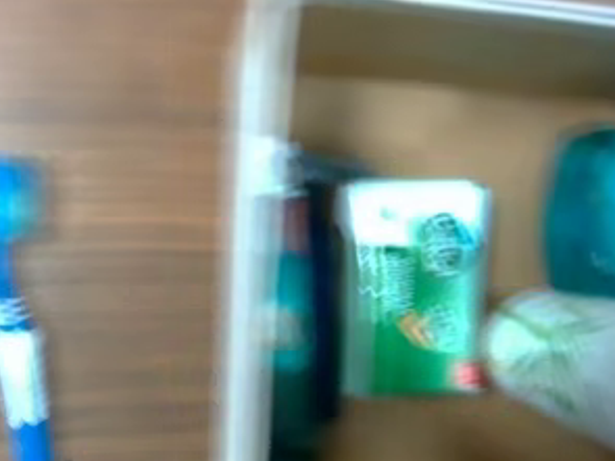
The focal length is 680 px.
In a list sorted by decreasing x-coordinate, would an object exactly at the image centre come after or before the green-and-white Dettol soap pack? after
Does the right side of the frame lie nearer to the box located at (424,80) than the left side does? yes
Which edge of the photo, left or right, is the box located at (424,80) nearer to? right
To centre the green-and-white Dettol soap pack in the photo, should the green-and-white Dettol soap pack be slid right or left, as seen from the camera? left
